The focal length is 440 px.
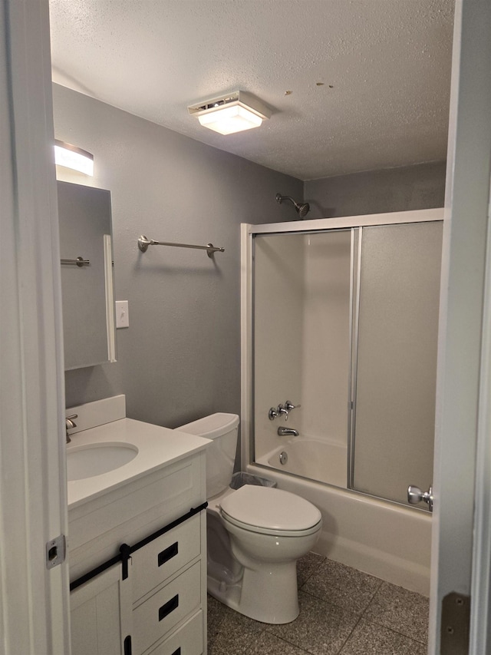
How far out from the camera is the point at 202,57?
1.55 metres

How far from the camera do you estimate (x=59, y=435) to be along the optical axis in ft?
2.94

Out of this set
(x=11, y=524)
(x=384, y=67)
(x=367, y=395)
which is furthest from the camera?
(x=367, y=395)

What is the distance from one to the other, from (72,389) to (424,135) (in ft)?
7.19

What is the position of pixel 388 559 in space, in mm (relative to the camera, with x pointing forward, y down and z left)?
(2424, 1263, -780)

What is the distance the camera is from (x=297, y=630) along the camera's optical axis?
80.5 inches

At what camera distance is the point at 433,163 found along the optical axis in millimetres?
2895

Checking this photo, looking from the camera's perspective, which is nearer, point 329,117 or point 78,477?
point 78,477

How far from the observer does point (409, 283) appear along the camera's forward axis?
2.42 metres

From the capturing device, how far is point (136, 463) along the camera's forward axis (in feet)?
5.13

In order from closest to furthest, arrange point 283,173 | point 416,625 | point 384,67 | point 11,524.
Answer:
1. point 11,524
2. point 384,67
3. point 416,625
4. point 283,173

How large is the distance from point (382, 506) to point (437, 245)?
1444 millimetres

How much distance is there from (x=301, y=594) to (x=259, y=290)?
5.82 feet

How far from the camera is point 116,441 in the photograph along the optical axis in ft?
5.93

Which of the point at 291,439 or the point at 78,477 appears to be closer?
the point at 78,477

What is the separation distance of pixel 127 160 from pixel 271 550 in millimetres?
1898

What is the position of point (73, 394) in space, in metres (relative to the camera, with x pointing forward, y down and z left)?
(1.90, 0.29, 0.74)

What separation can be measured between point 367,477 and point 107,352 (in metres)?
1.64

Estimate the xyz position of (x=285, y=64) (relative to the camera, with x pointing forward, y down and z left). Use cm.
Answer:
(160, -95, -15)

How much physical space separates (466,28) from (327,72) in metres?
1.36

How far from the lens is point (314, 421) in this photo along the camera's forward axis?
11.4 ft

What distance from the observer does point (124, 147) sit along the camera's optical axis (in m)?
2.04
